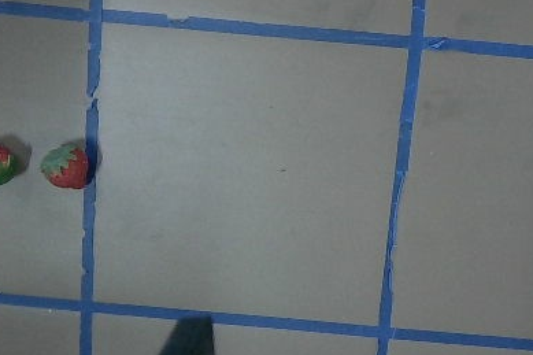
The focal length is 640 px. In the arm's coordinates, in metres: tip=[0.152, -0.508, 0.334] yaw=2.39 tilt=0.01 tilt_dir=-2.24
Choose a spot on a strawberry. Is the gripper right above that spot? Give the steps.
Strawberry: pixel (66, 165)
Where the gripper would land: (376, 135)
Offset right in the picture ≈ -0.231 m
Offset up in the picture ≈ -0.013 m
Picture right, in the arm's axes = (cos(yaw), sin(yaw)) = (cos(2.39), sin(2.39)) = (-0.731, 0.683)
Picture up, in the arm's axes = (-sin(yaw), cos(yaw)) = (-0.683, -0.731)
Move = offset right · picture right + offset up · picture up = -0.231 · (-0.731, 0.683) + (-0.013) · (-0.683, -0.731) = (0.178, -0.148) m
New position = tip + move = (0.152, -0.508) + (0.178, -0.148) = (0.330, -0.656) m
Distance to move = √(0.178² + (-0.148)²) = 0.231 m
Lined up (within 0.02 m)? 0.231 ≥ 0.02, so no
